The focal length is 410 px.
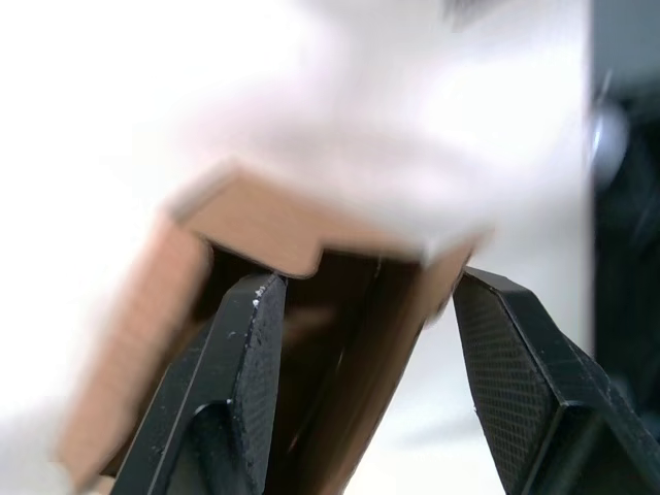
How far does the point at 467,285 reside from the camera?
8.8 centimetres

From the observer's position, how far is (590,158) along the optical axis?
223 mm

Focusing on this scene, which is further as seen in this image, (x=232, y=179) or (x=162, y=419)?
(x=232, y=179)

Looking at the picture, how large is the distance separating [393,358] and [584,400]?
0.042 m

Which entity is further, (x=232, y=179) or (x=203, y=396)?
(x=232, y=179)

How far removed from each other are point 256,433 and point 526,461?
43 millimetres

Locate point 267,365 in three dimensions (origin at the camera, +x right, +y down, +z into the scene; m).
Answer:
(-0.012, 0.022, 0.075)

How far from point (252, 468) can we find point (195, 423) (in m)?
0.017

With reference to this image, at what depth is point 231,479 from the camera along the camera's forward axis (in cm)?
6.2

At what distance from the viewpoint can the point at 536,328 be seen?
67mm

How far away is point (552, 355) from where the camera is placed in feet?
0.204

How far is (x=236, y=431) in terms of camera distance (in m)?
0.060

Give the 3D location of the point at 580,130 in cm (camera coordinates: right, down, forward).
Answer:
(13.8, -6.4, 22.3)

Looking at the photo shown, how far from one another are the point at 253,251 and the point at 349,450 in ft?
0.161

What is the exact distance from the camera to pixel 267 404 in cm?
7.5

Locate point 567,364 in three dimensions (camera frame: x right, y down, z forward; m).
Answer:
(0.036, 0.018, 0.061)

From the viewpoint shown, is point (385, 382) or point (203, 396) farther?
point (385, 382)

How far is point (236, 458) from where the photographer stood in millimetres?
62

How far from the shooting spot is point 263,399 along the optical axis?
2.84 inches
